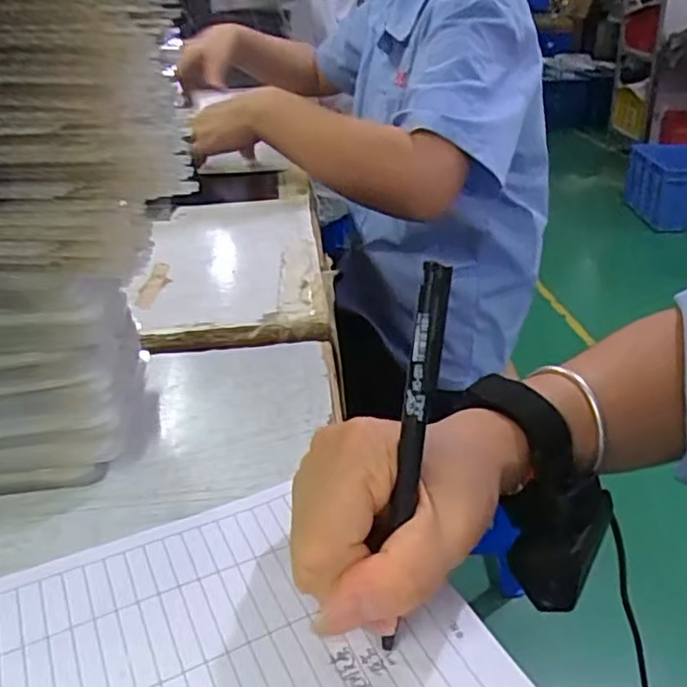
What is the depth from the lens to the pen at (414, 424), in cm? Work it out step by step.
Edges: (441, 263), (380, 549)
Real span across the view ≈ 9.9 cm
Apparent span = sqrt((441 - 380)^2 + (549 - 263)^2) = 292 px
Focal length ≈ 660 px
Distance from the camera = focal length * real span / apparent span = 660 * 9.9 / 292 = 22.4 cm
